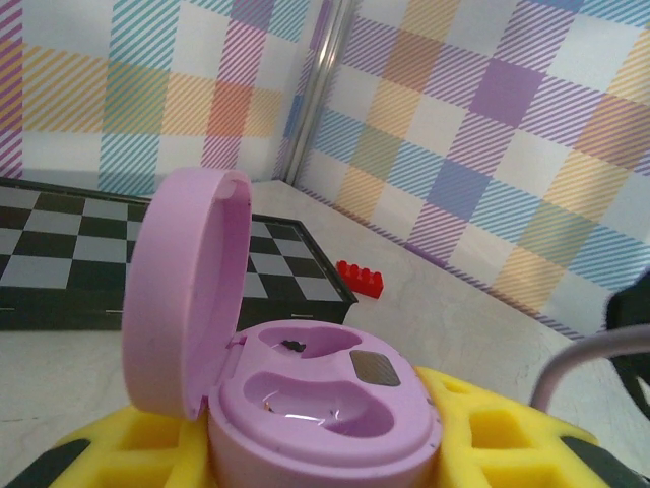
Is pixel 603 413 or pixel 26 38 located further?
pixel 603 413

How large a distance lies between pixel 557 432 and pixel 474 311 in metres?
0.555

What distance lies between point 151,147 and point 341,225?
0.331 m

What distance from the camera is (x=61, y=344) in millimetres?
295

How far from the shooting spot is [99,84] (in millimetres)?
465

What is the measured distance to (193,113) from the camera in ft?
1.976

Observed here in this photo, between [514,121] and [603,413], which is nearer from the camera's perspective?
[603,413]

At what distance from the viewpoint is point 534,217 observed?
26.37 inches

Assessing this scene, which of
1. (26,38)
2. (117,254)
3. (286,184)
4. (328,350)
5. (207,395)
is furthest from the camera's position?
(286,184)

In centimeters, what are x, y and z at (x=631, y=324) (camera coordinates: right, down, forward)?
(11.5, 2.9, 14.6)

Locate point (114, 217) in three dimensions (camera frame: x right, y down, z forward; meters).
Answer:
(-0.206, -0.028, 0.399)

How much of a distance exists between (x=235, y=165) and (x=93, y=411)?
54.4 centimetres

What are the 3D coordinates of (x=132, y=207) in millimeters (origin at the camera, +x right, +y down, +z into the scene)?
(-201, -40, 428)

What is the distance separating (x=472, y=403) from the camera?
69 millimetres

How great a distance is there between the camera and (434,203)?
752 mm

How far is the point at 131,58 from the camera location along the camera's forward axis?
1.585 ft

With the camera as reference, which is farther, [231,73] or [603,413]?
[231,73]

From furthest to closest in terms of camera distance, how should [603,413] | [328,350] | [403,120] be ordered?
[403,120] → [603,413] → [328,350]

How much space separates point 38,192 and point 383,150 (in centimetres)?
57.8

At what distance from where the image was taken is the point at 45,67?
411mm

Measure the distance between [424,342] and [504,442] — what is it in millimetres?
411

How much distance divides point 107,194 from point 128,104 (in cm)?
14.6

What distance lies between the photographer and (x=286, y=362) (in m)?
0.076
